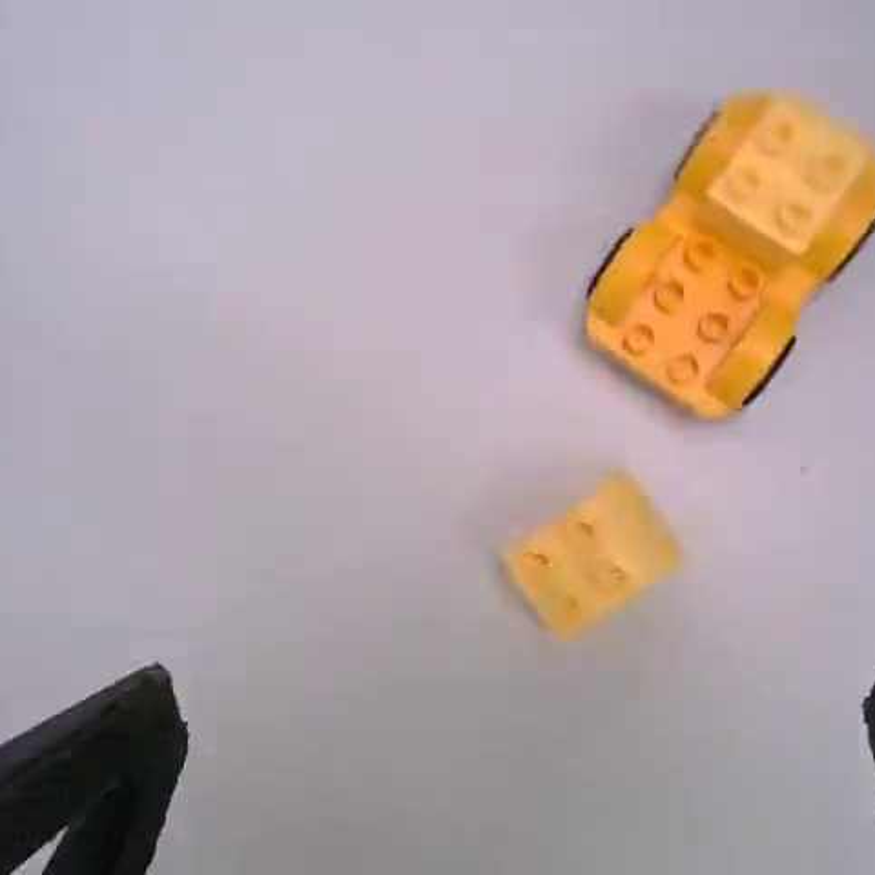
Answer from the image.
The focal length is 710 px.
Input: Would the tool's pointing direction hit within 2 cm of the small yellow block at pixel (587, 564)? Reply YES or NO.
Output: NO.
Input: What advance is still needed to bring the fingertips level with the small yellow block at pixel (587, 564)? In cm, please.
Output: Approx. 10.2 cm.
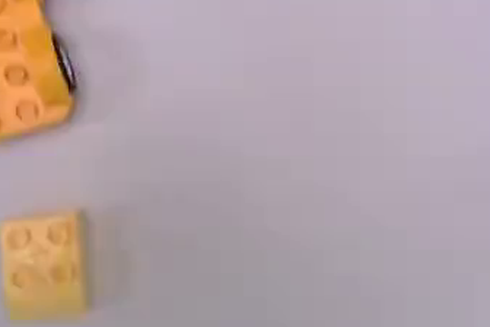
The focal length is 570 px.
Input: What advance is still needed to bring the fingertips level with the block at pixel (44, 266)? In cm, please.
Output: Approx. 11.6 cm.
